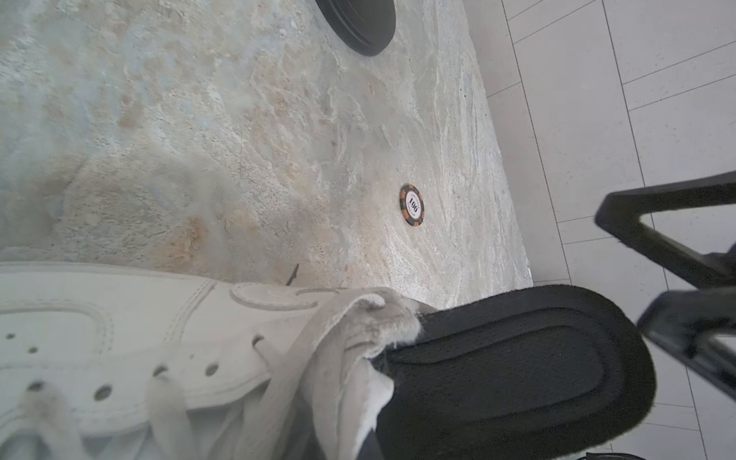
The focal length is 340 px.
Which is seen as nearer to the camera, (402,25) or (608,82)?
(402,25)

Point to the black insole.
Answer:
(516, 384)

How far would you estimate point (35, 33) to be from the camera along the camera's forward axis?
0.128 m

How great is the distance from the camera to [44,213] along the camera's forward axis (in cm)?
12.2

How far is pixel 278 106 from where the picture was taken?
22.3 cm

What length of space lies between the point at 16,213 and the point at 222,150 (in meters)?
0.093

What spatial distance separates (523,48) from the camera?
0.577 metres

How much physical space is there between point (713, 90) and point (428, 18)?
38.1 cm

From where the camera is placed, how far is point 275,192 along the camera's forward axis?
0.691ft

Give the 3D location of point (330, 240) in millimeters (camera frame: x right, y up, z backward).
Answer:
(-28, -7, -242)

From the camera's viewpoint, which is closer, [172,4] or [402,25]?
[172,4]

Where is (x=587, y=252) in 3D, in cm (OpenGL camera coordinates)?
(36.8, -3.6, -60.4)

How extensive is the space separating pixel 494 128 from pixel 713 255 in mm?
478

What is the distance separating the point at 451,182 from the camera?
1.368 feet

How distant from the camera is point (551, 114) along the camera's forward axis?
0.580m

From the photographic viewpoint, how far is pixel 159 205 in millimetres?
155

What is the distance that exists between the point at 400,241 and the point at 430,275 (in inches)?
2.21

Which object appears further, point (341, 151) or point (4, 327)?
point (341, 151)
